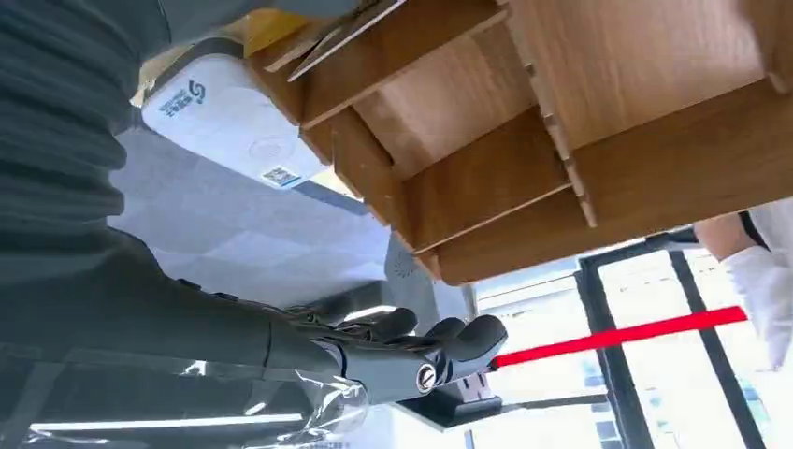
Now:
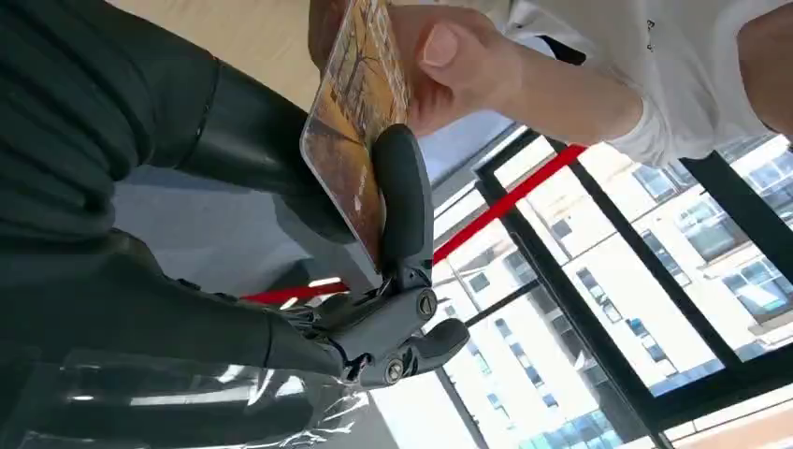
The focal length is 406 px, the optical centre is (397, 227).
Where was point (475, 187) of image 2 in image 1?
[573, 275]
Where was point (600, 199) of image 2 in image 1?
[711, 346]
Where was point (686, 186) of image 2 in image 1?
out of view
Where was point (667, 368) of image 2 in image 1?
out of view
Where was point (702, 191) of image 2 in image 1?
out of view
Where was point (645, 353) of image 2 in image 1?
out of view
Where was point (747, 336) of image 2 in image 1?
out of view
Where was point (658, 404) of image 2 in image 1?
out of view
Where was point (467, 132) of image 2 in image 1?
hidden
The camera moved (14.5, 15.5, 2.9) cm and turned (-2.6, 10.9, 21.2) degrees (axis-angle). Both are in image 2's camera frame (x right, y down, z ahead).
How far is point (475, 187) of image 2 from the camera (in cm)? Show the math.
Same point in image 1: (573, 275)
Lens distortion: small
Without the rotation = (573, 275) rotated by (2.6, -10.9, -21.2) degrees = (490, 205)
Disparity in y = 205 - 187 = 18 px
Pixels from centre = 205 - 227 = -22 px
Depth = (focal length · move down - pixels from centre · move ahead) / disparity = (406 · 15.5 - (-22) · 2.9) / 18 = (6293 - (-63.8)) / 18 = 6356.8 / 18 = 353.2 cm
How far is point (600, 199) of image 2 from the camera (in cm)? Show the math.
Same point in image 1: (711, 346)
Lens distortion: small
Without the rotation = (711, 346) rotated by (2.6, -10.9, -21.2) degrees = (617, 221)
Disparity in y = 221 - 199 = 22 px
Pixels from centre = 221 - 227 = -6 px
Depth = (focal length · move down - pixels from centre · move ahead) / disparity = (406 · 15.5 - (-6) · 2.9) / 22 = (6293 - (-17.4)) / 22 = 6310.4 / 22 = 286.8 cm
